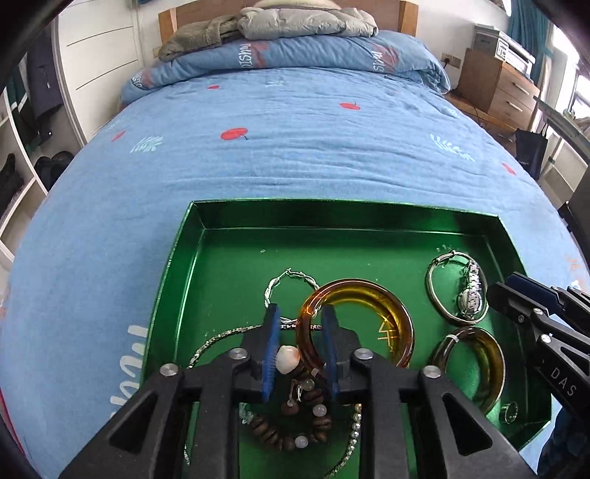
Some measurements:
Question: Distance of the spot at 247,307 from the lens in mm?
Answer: 153 millimetres.

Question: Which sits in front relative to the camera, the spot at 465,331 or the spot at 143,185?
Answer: The spot at 465,331.

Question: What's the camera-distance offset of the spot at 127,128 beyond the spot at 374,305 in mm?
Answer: 254 millimetres.

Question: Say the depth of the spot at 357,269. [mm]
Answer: 171 millimetres.

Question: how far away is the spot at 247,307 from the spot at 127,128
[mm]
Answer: 614 millimetres.

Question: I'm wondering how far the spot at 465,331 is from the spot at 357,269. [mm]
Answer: 100 millimetres.

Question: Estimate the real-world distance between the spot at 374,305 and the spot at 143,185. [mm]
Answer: 304 millimetres.

